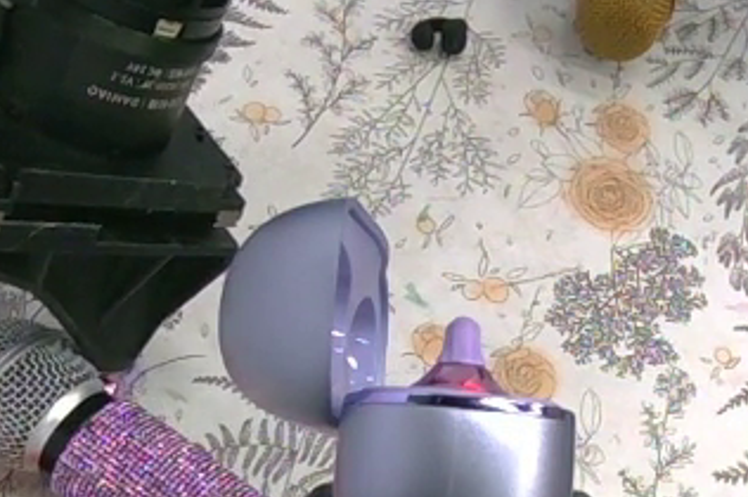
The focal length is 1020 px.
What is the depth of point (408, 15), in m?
0.494
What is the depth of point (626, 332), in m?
0.437
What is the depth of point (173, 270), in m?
0.337
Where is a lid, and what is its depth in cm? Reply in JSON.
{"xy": [304, 313], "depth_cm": 11.4}
